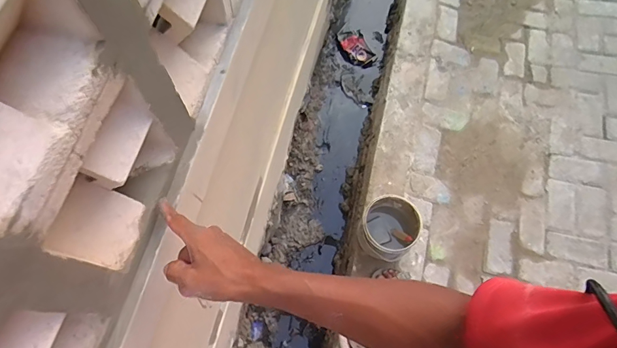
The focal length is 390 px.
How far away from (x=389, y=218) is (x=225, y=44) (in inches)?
36.68

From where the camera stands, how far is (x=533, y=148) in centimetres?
144.9

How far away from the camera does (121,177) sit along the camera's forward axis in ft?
1.27

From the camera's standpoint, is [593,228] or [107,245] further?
[593,228]

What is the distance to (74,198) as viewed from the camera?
39.7cm

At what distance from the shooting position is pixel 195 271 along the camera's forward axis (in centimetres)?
39.6

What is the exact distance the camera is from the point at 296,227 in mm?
1638

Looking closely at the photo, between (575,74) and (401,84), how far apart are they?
691 mm

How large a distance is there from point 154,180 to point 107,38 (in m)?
0.21

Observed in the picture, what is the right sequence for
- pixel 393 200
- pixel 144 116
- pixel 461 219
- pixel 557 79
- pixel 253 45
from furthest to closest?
pixel 557 79 > pixel 461 219 > pixel 393 200 > pixel 253 45 > pixel 144 116

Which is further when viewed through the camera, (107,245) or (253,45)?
(253,45)

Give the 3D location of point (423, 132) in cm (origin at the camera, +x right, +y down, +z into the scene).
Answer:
(43.4, -15.7, 146.6)

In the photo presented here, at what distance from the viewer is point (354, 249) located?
1.34 meters

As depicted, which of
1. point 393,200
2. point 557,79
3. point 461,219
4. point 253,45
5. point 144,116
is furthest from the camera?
point 557,79

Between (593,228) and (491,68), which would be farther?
(491,68)

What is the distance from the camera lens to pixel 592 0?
64.13 inches

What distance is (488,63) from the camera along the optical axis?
1.57m

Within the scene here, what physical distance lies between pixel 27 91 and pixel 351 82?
1677mm

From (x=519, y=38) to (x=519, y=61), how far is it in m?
0.11

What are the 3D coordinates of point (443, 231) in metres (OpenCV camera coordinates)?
(0.467, 0.200, 1.341)

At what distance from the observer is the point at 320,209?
166.9 cm

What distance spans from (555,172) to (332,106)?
94.8cm

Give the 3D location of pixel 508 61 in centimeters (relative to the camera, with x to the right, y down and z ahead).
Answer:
(80.8, -45.6, 156.9)
